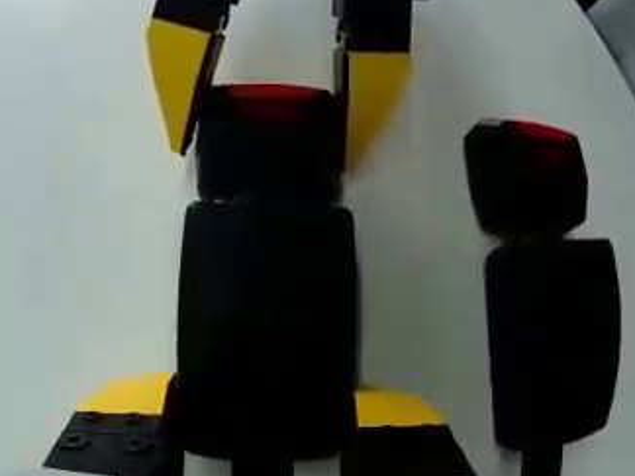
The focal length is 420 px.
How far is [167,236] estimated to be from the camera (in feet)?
0.46

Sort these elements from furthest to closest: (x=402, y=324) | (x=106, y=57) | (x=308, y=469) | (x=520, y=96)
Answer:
(x=520, y=96) → (x=106, y=57) → (x=402, y=324) → (x=308, y=469)

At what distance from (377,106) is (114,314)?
0.370 ft

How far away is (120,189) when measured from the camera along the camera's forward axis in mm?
142

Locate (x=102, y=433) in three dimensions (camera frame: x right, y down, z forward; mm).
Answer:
(-44, 44, 74)

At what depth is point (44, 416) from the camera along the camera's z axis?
108mm

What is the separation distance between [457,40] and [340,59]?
114 mm

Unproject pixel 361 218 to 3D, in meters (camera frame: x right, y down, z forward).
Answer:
(0.016, -0.007, 0.154)

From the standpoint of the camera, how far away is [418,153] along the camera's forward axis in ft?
0.55

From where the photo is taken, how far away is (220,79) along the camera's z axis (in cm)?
16.8

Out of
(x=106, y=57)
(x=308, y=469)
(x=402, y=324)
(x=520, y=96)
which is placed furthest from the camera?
(x=520, y=96)

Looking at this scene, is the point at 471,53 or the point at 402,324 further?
the point at 471,53

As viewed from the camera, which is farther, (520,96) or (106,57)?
(520,96)

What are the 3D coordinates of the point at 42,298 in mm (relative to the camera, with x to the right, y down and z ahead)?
(-96, 25, 123)

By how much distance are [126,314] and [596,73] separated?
305mm

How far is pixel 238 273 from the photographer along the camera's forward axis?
0.11 metres

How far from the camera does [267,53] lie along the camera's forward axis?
177 mm

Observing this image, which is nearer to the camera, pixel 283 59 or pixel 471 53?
pixel 283 59

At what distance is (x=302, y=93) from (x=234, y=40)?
66mm

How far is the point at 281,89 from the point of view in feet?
0.46

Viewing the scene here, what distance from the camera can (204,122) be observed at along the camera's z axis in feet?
0.43

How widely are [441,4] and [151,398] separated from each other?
0.811 feet
